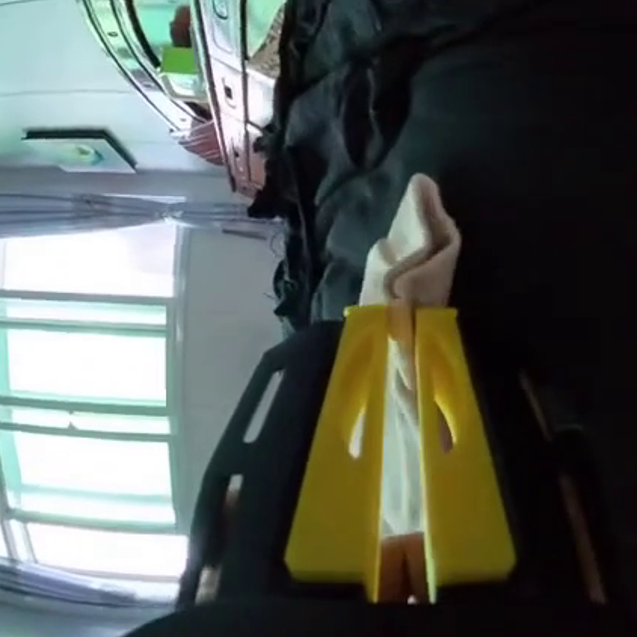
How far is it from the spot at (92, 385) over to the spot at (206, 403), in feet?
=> 2.4 feet.
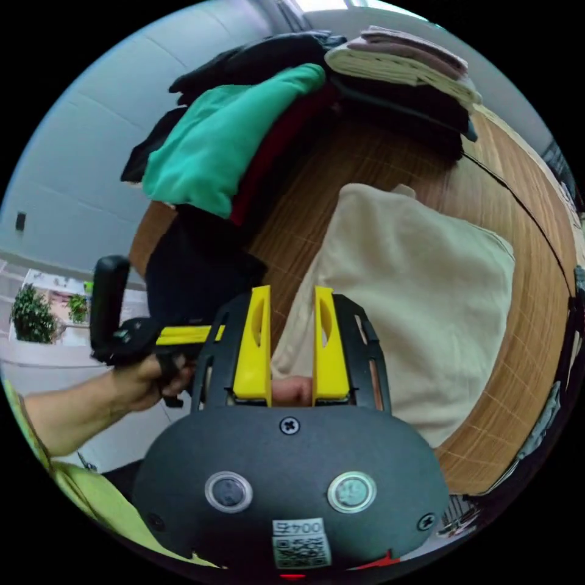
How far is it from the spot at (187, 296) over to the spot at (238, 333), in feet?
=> 1.0 feet.
